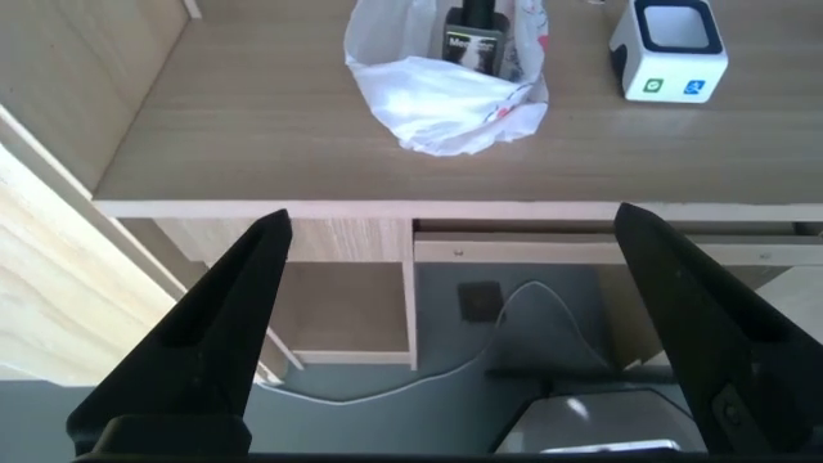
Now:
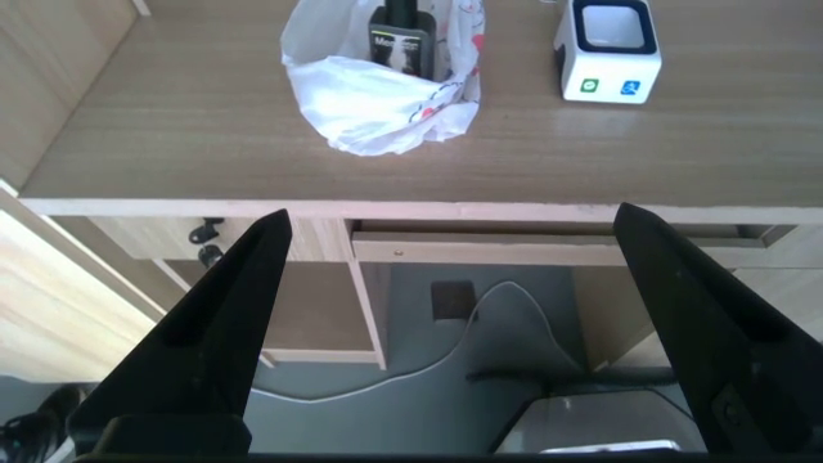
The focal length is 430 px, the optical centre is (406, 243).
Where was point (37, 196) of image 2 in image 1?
[111, 198]
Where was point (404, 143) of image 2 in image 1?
[478, 143]
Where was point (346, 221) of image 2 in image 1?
[413, 222]
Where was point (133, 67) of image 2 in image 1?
[190, 69]
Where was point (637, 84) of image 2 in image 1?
[701, 83]
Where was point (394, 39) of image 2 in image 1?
[469, 40]
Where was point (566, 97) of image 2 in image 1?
[628, 97]
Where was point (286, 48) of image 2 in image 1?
[349, 49]
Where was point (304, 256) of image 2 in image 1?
[363, 257]
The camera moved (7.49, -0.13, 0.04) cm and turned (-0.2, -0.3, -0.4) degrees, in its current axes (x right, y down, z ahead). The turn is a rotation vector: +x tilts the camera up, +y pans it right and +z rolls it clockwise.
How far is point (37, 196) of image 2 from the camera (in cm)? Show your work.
In image 1: (111, 198)
Lens distortion: small
Corrected for the turn = (111, 198) rotated by (0.2, 0.3, 0.4) degrees = (115, 195)
Disparity in x = 115 − 37 = 78 px
Pixels from centre = 115 − 406 = -291 px
Depth = (focal length × move right − pixels from centre × move ahead) ÷ disparity = (430 × 7.49 − (-291) × 0.04) ÷ 78 = (3220.7 − (-11.64)) ÷ 78 = 3232.34 ÷ 78 = 41.4 cm
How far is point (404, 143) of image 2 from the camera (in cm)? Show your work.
In image 1: (478, 143)
Lens distortion: small
Corrected for the turn = (478, 143) rotated by (0.2, 0.3, 0.4) degrees = (481, 142)
Disparity in x = 481 − 404 = 77 px
Pixels from centre = 481 − 406 = 75 px
Depth = (focal length × move right − pixels from centre × move ahead) ÷ disparity = (430 × 7.49 − 75 × 0.04) ÷ 77 = (3220.7 − 3) ÷ 77 = 3217.7 ÷ 77 = 41.8 cm
